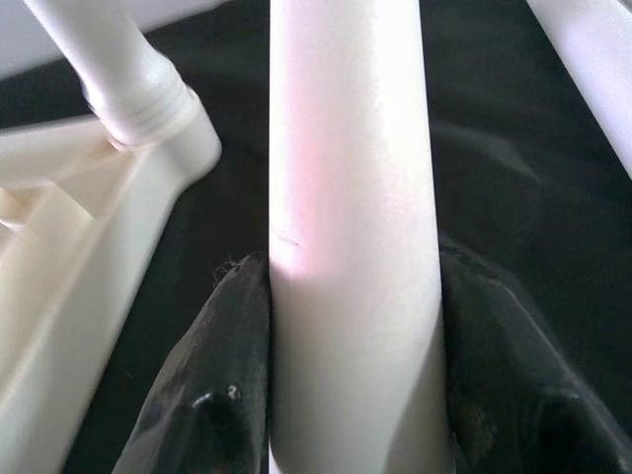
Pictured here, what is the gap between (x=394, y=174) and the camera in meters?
0.07

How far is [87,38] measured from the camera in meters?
0.17

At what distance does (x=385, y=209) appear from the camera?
2.84 inches

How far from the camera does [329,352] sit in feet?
0.23

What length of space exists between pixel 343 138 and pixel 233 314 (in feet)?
0.12

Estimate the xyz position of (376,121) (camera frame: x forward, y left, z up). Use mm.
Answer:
(75, -11, 21)

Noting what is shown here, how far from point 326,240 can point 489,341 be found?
0.102 feet

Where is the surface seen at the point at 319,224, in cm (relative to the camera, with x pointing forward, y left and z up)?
(7.3, -0.1, 0.1)

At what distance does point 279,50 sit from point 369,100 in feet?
0.08

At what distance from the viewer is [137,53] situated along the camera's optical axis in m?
0.19

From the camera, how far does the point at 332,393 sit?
68mm

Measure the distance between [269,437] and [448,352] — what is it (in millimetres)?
38

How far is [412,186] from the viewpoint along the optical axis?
0.07 metres

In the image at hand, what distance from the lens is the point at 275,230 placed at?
0.08 m

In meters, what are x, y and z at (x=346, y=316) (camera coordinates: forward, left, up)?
(0.069, -0.005, -0.015)

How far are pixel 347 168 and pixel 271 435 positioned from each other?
53 mm

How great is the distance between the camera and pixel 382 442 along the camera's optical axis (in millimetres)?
67

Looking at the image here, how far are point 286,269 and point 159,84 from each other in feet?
0.54
